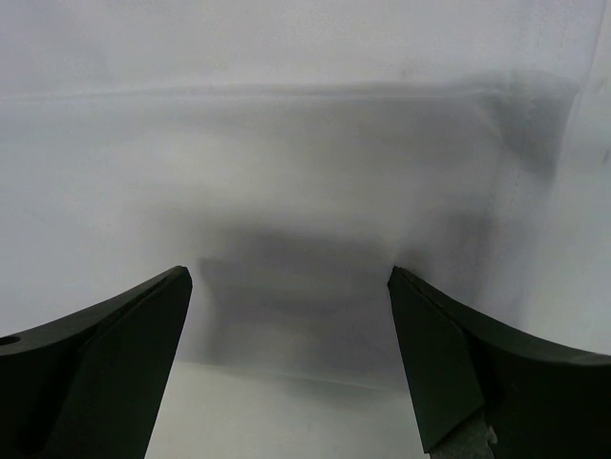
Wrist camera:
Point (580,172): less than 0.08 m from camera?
No.
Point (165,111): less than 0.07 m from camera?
No.
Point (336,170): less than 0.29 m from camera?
Yes.
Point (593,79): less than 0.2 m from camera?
Yes.
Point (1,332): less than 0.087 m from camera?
No.
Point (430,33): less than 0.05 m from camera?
No.
